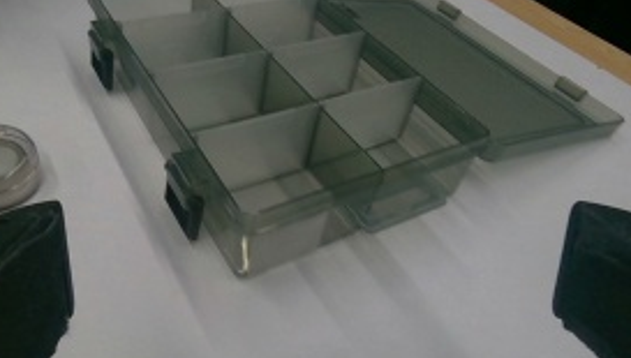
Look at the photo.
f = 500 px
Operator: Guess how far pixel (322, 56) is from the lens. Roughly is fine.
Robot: Maybe 28 cm.
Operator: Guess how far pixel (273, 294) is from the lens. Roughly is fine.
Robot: Maybe 20 cm.
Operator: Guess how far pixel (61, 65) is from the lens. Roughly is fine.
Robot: Maybe 29 cm.
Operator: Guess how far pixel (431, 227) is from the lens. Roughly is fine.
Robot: Maybe 25 cm.
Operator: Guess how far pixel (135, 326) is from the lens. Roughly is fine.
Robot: Maybe 18 cm.
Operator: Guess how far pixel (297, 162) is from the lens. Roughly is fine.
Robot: Maybe 25 cm.
